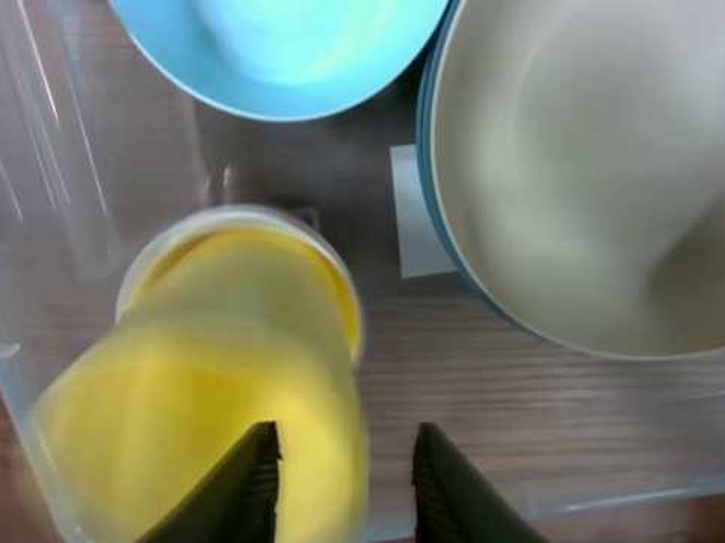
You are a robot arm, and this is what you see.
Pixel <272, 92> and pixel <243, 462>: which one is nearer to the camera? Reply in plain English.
The closer one is pixel <243, 462>.

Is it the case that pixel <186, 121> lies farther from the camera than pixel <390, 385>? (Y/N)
N.

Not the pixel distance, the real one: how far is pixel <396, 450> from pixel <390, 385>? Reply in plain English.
Straight line: 5.0 centimetres.

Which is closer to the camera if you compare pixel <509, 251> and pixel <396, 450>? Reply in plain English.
Pixel <509, 251> is closest.

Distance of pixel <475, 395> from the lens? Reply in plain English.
About 31.0 centimetres from the camera.

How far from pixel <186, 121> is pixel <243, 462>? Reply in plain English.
About 20.6 centimetres apart.

